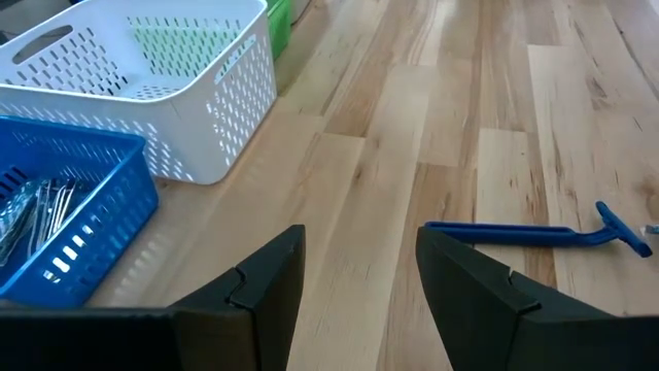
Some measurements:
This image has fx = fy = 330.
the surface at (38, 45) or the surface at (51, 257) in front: The surface at (51, 257).
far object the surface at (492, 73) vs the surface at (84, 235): The surface at (492, 73).
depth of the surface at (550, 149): 9.9 inches.
